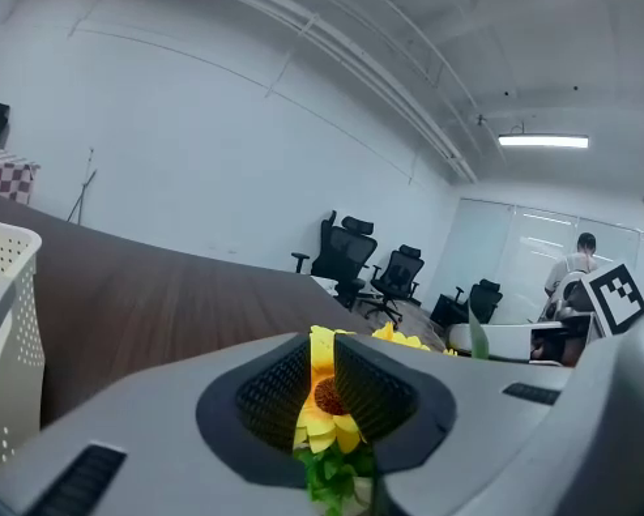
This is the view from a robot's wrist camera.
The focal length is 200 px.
Prompt: depth of point [337, 132]
A rough figure will do.
Response: 2.0 m

Prompt: Under 0.1 m from the camera, point [208, 327]?
Response: No

Prompt: depth from camera for point [495, 196]
A rough figure will do.
Response: 2.6 m

Prompt: For the log: distance between point [409, 281] and point [208, 327]? A rough figure will do.
Response: 2.7 m

Prompt: Need depth of point [280, 111] from the camera. A rough figure will do.
Response: 1.7 m

Prompt: Any idea how far point [393, 259] is from point [280, 111]? A rough figure will do.
Response: 2.4 m

Prompt: If I'm looking through this camera, how far away is point [238, 199]? A rough figure will do.
Response: 1.8 m

